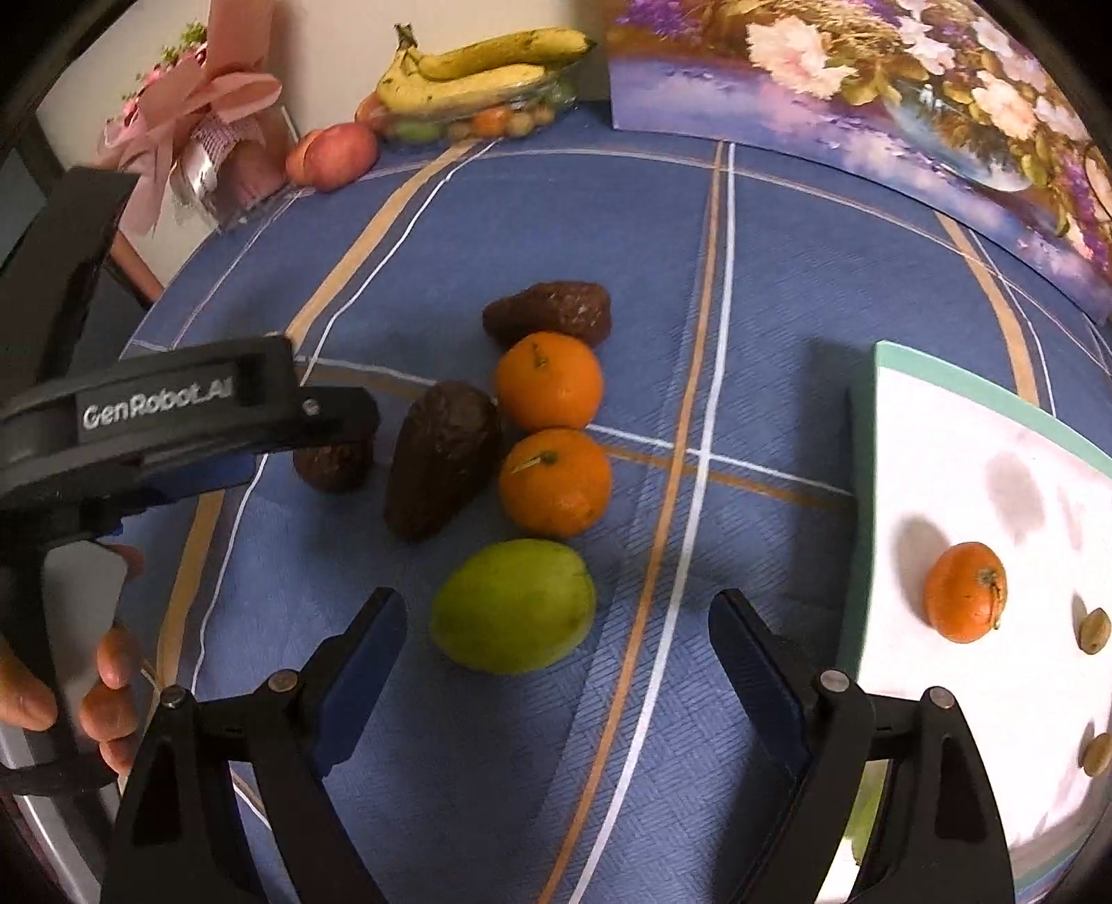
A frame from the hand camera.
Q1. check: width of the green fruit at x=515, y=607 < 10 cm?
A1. yep

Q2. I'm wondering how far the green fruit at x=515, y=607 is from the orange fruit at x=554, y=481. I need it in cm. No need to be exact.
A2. approximately 4 cm

